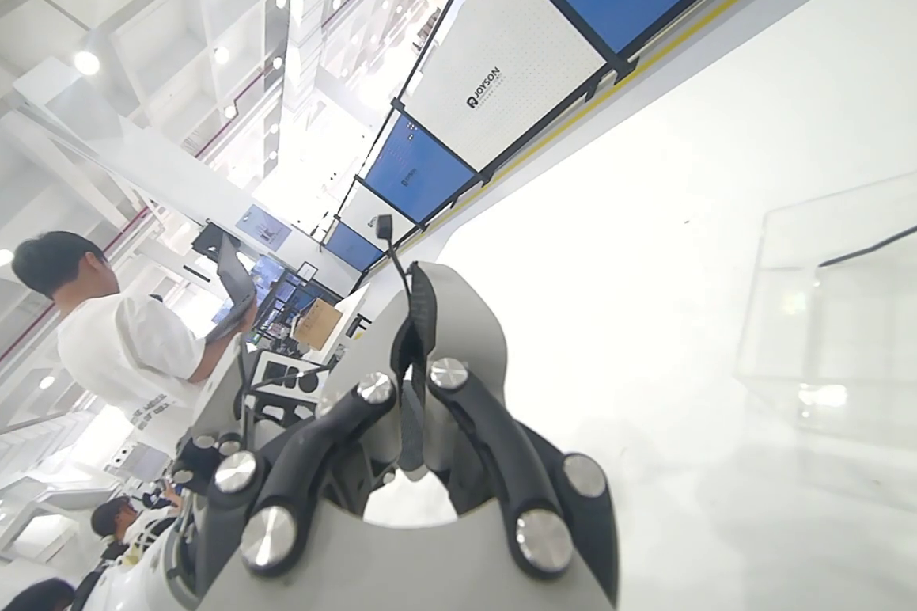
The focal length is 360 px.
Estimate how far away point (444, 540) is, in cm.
6.1
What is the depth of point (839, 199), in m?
0.188
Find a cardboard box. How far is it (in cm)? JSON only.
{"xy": [320, 320], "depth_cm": 177.0}
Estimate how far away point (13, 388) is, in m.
4.137
